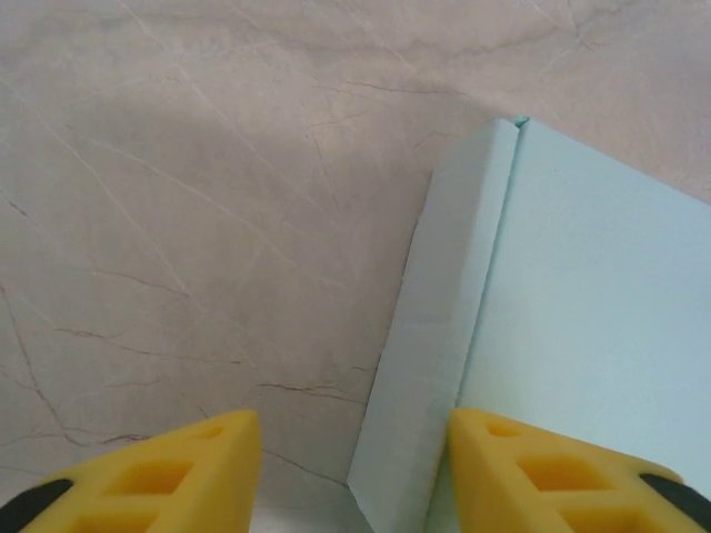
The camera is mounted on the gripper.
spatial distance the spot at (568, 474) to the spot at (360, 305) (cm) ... 7
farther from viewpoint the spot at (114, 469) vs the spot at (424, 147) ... spot at (424, 147)
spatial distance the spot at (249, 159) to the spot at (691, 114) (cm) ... 18
